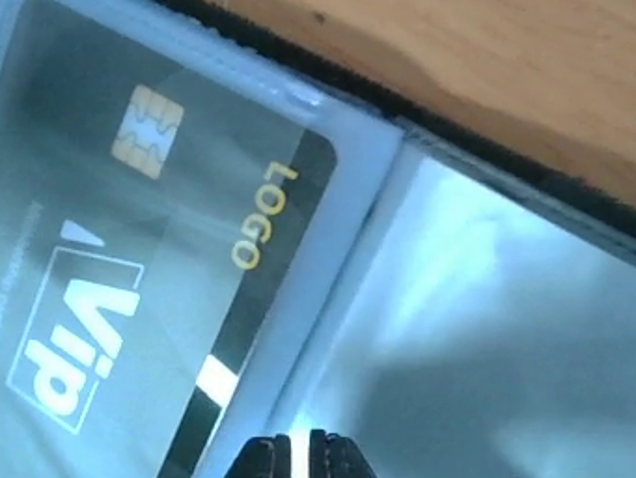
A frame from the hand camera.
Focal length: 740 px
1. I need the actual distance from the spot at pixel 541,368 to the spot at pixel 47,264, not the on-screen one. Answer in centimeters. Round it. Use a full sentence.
A string stretched from the spot at pixel 541,368 to the spot at pixel 47,264 would measure 7 centimeters.
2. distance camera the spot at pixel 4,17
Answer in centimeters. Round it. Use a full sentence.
Relative to the camera, the spot at pixel 4,17 sits at a depth of 11 centimeters.
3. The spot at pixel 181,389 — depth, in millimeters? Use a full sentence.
From where the picture was taken, the spot at pixel 181,389 is about 104 millimeters away.
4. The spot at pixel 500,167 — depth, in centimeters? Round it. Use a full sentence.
From the lens, the spot at pixel 500,167 is about 10 centimeters away.
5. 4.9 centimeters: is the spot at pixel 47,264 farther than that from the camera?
yes
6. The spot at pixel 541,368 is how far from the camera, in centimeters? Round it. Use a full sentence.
Seen from the camera, the spot at pixel 541,368 lies at a depth of 9 centimeters.
